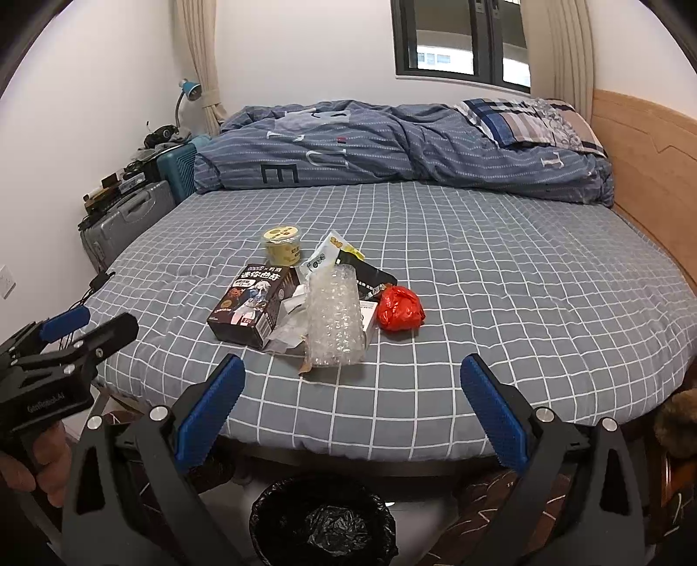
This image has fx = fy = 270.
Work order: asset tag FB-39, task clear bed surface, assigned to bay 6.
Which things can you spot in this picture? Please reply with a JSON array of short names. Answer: ["bed with grid-patterned sheet", "blue-grey duvet", "plaid pillow", "dark printed box", "yellow lidded cup", "bubble-wrapped item", "yellow and white wrapper", "red plastic bag", "bin with black liner", "grey suitcase", "teal lamp", "curtains", "window", "gripper with blue pads"]
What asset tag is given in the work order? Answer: The asset tag is FB-39.
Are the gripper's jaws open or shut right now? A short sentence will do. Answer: The gripper is open, with a wide gap between its blue-padded fingers.
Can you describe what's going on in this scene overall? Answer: This is a bedroom with a large bed covered in a grey sheet with a white grid pattern, and a rumpled duvet is pushed toward the window. A small pile of packaged items sits in the middle of the bed, with a black-lined bin on the floor in front. A gripper with blue pads reaches in from the bottom of the view, and part of a hand shows at the left.
Between the dark snack box at (253, 305) and the yellow lidded cup at (283, 245), how much farther out is the latter? Answer: 5 in.
Can you tell how far the spot at (444, 115) is from the camera? Answer: 37 in.
What depth would a depth sensor at the camera report for the yellow-white wrapper at (325, 255)? Answer: 17 in.
How far does the camera sit from the crumpled red bag at (400, 308)? Answer: 14 in.
